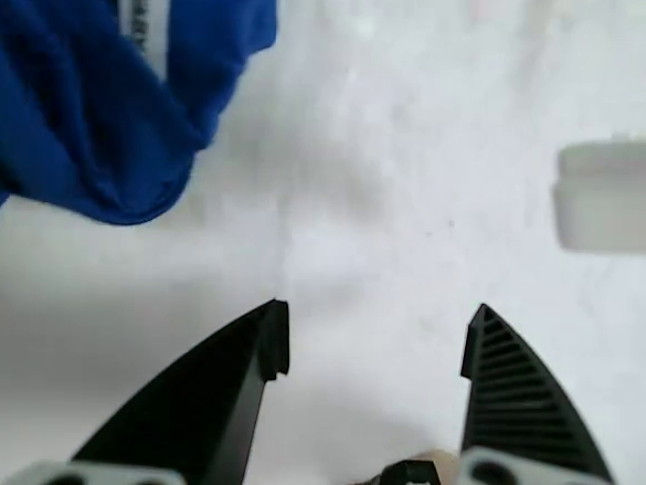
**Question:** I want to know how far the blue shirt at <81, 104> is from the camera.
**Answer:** about 9.4 centimetres

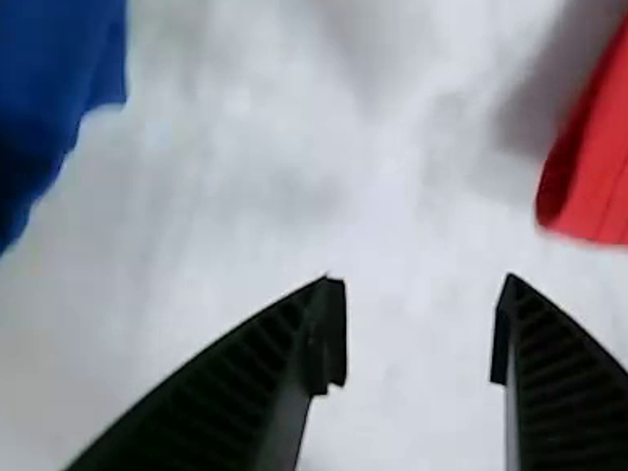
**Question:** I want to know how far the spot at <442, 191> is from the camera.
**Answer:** about 15.6 centimetres

